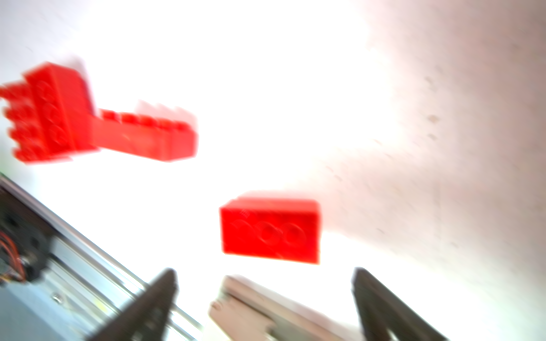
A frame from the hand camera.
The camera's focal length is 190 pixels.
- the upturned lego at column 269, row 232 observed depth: 12.0 cm.
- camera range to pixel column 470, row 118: 10.5 cm.
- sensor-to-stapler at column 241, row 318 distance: 13.6 cm.
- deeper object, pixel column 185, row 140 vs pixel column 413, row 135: Pixel column 185, row 140.
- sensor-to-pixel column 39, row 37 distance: 16.7 cm.
